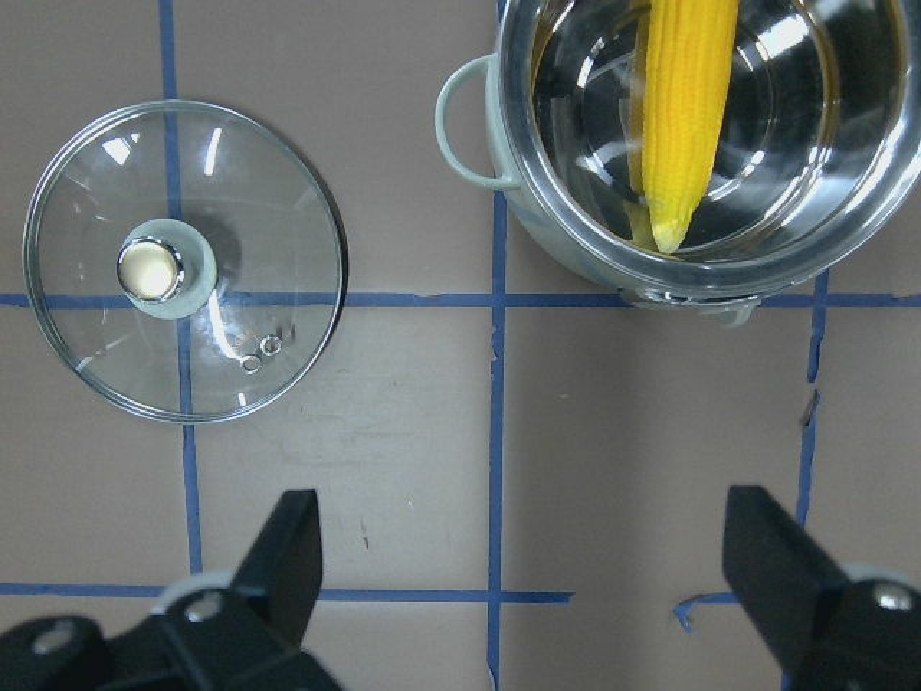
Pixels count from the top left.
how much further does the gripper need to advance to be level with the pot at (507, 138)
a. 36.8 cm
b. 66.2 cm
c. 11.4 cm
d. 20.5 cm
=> d
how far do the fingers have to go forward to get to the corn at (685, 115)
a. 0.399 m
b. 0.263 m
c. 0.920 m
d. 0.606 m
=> b
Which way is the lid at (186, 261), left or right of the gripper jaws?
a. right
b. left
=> b
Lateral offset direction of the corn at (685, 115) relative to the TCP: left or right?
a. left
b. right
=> b
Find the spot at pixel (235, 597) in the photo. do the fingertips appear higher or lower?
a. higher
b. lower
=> a
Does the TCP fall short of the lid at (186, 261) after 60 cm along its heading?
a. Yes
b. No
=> b
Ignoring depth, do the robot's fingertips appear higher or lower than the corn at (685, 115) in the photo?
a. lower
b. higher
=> a
